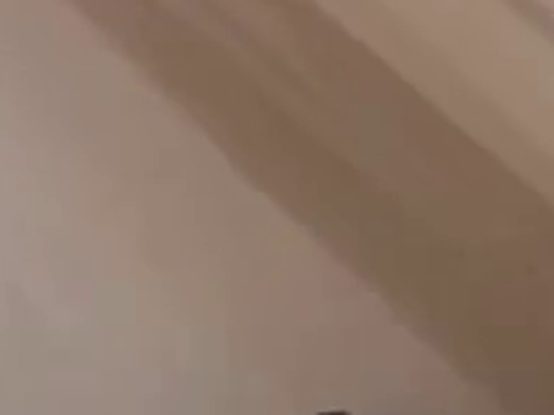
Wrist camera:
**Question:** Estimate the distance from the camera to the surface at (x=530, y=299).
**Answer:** 0.127 meters

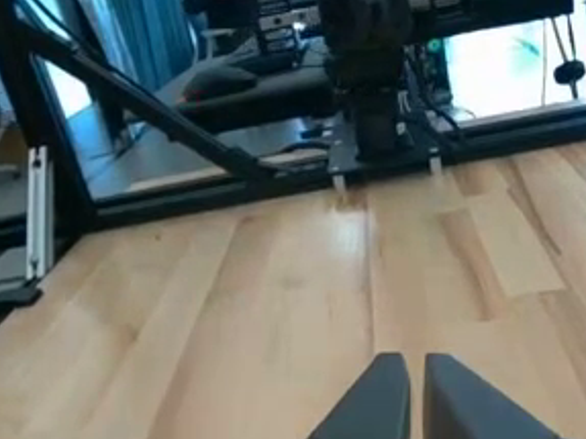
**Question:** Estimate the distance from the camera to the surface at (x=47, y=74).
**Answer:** 0.752 meters

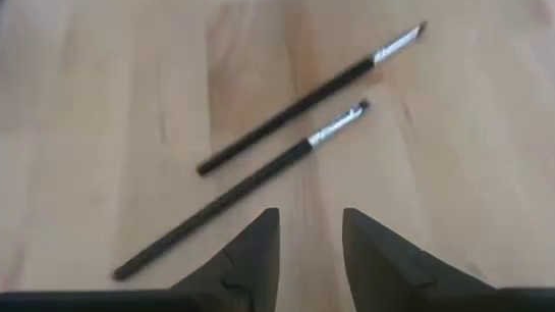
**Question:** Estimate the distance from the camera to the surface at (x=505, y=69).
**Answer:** 0.161 meters

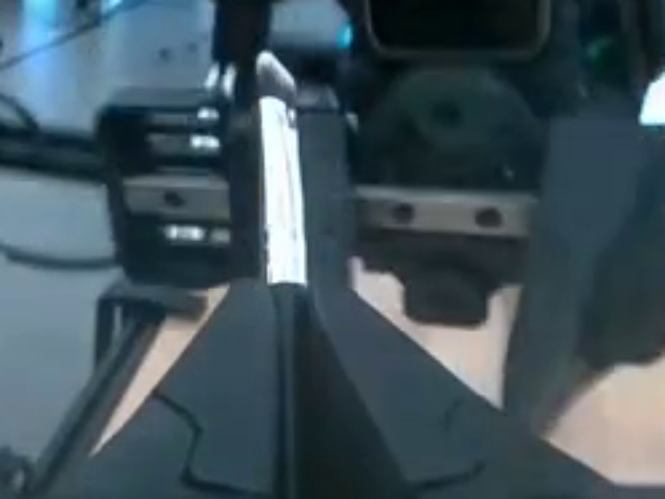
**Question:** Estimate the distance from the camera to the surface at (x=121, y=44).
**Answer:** 4.387 meters

